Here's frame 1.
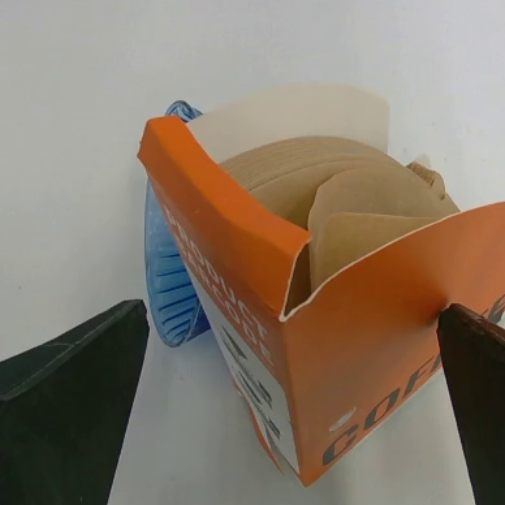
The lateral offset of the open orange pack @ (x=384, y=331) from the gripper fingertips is 2.3 centimeters right.
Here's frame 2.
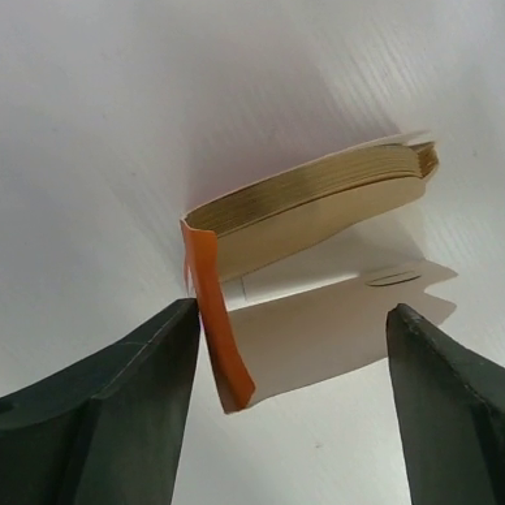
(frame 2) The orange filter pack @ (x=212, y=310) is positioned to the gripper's left.
